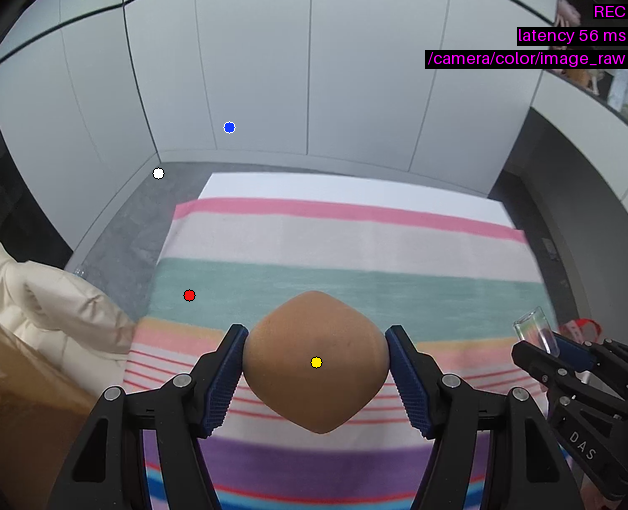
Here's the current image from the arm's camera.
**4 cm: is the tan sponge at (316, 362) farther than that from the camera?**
Yes

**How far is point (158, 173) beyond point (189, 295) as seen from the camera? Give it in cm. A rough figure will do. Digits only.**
93

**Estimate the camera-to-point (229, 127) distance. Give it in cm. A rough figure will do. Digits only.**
105

